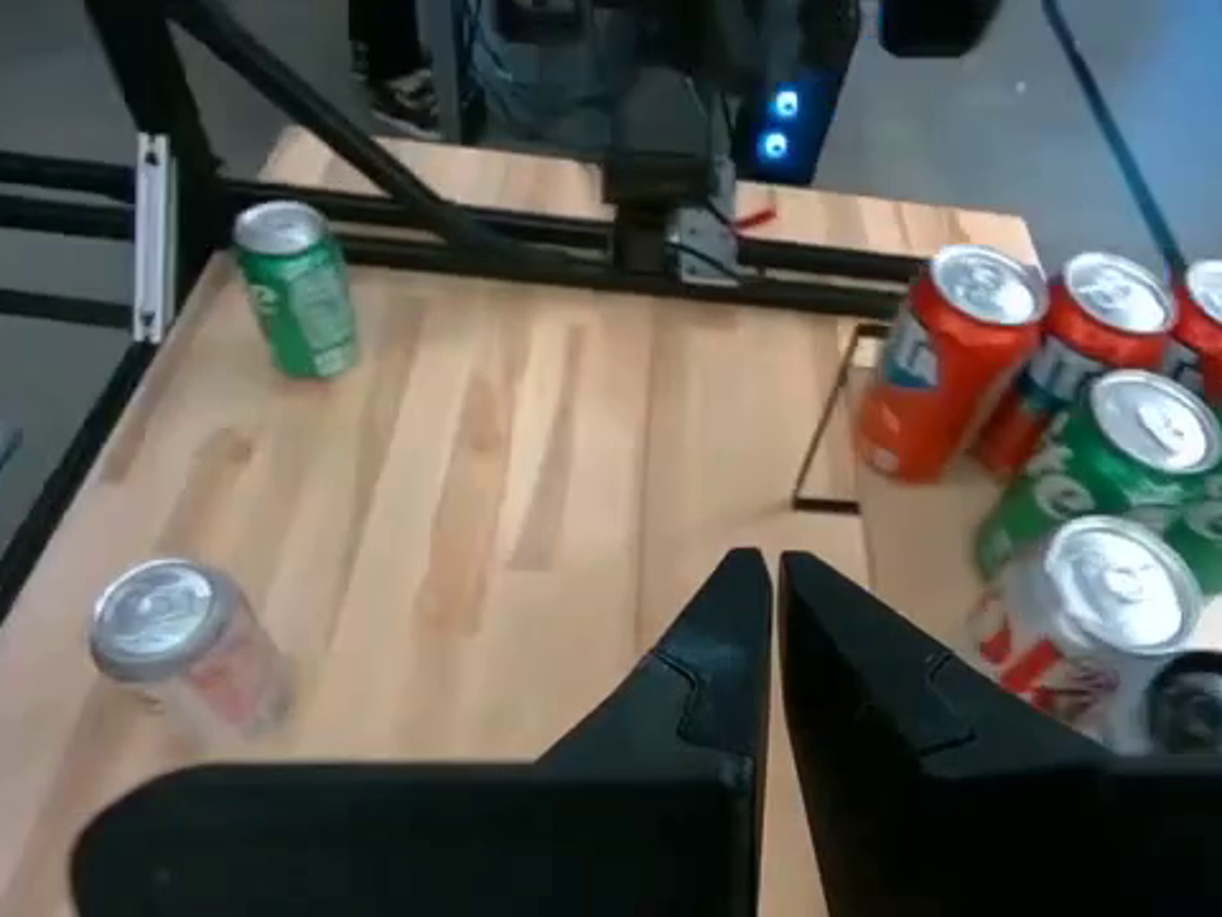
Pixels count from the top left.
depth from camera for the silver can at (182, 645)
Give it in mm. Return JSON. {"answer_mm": 376}
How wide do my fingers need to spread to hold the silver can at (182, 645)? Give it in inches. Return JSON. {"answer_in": 2.5}
